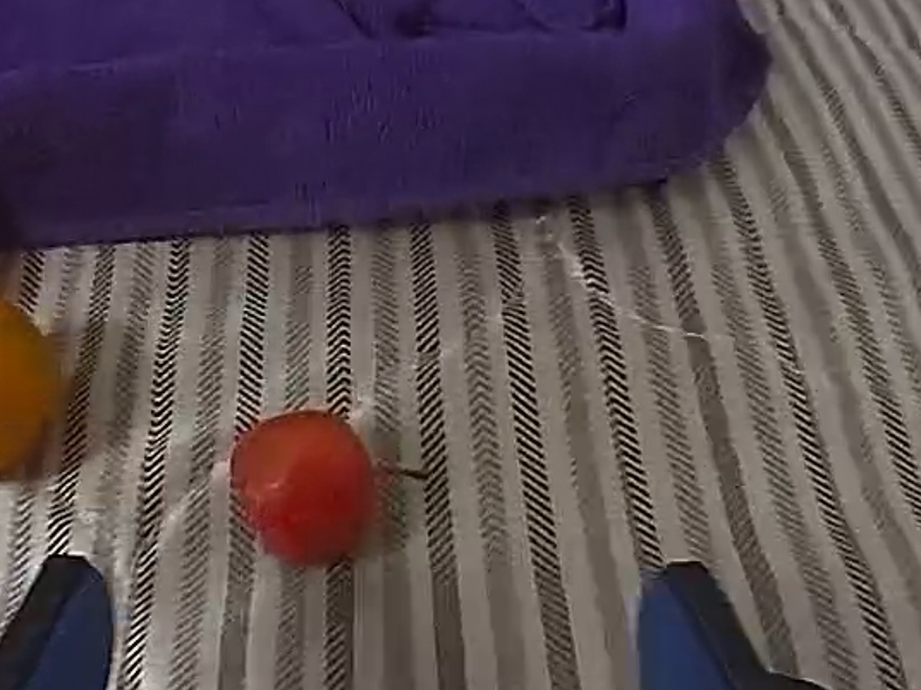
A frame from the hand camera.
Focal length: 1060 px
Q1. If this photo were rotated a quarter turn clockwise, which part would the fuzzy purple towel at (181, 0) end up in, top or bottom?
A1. Top

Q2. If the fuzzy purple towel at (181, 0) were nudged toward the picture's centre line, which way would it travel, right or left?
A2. Right

